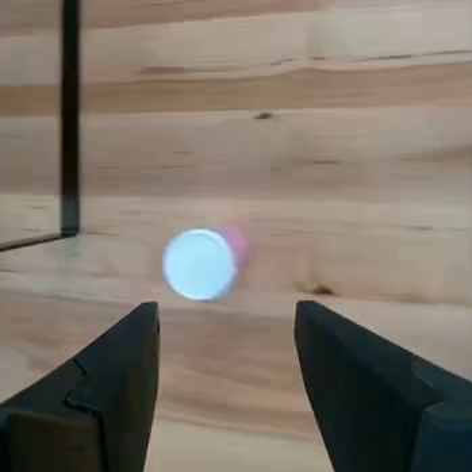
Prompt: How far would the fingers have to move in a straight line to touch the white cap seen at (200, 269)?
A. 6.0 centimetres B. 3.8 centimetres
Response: A

